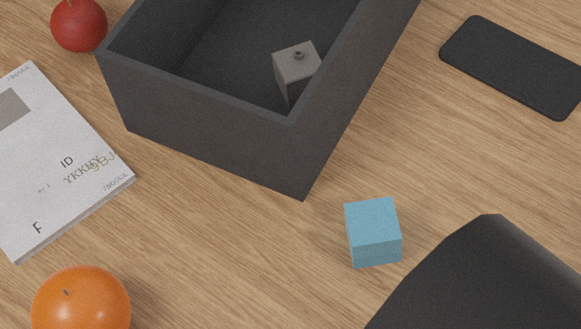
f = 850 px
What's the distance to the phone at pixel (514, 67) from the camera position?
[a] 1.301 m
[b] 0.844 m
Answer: [b] 0.844 m
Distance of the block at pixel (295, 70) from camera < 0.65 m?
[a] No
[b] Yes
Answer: [a] No
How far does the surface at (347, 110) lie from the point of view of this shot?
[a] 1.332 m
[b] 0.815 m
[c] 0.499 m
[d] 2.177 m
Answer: [b] 0.815 m
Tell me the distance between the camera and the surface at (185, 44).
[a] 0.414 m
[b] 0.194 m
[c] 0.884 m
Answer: [c] 0.884 m
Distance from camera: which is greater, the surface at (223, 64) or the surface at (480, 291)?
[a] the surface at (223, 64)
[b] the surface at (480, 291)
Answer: [a] the surface at (223, 64)
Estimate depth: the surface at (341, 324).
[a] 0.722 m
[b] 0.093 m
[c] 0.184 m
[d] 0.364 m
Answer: [a] 0.722 m
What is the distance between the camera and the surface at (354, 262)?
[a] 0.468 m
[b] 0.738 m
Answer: [b] 0.738 m
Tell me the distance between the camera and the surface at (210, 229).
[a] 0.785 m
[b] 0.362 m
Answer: [a] 0.785 m
